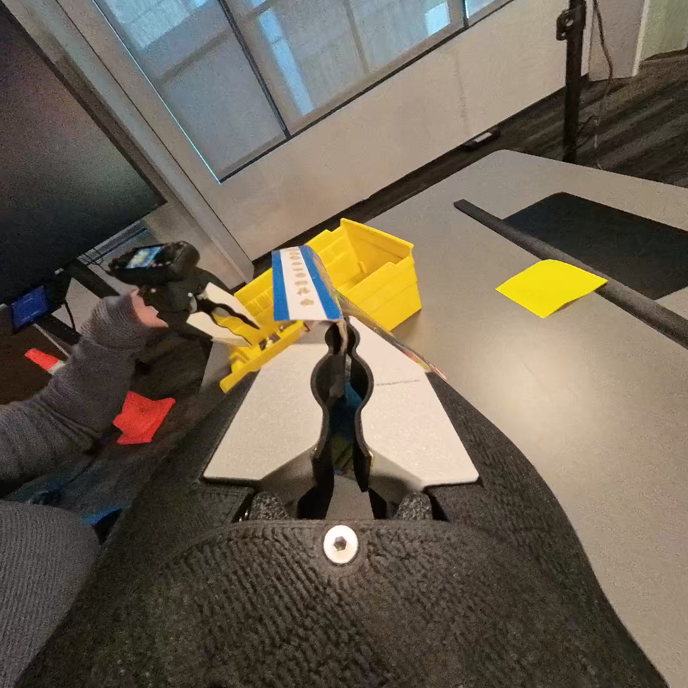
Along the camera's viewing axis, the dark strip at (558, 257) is 37 centimetres out.
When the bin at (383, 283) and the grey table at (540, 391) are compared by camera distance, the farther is the bin.
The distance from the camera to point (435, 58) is 222 centimetres.
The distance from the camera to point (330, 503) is 29 centimetres.
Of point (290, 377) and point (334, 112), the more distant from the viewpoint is point (334, 112).
